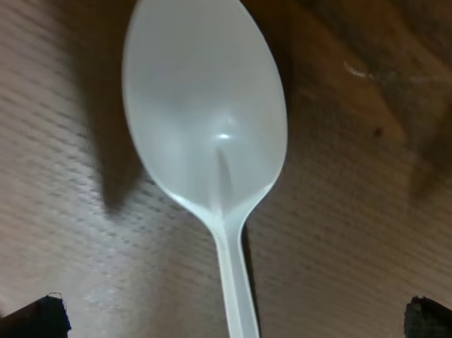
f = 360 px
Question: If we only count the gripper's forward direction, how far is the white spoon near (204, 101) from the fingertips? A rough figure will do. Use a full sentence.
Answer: The along-axis distance from the fingertips to the white spoon near (204, 101) works out to 2 cm.

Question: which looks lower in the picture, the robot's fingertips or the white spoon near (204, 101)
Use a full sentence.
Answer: The robot's fingertips are lower in the picture.

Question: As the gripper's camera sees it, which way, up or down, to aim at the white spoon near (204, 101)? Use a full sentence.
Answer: For the jaws to point directly at the white spoon near (204, 101), the camera frame direction is up.

